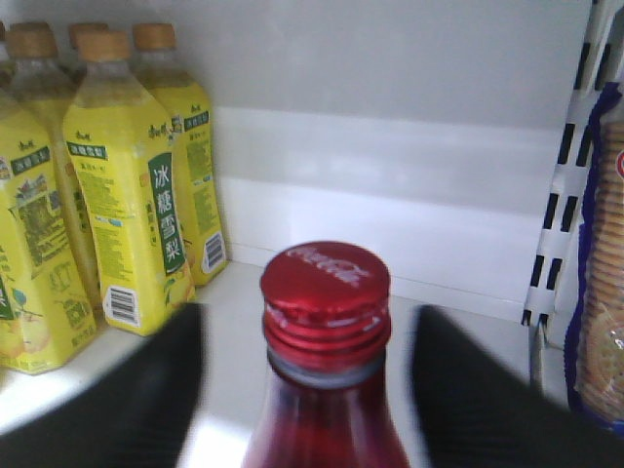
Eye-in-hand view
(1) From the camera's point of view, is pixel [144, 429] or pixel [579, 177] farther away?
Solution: Pixel [579, 177]
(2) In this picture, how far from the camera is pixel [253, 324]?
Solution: 0.398 m
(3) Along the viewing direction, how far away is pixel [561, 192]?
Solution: 0.347 m
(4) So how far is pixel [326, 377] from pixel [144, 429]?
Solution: 0.043 m
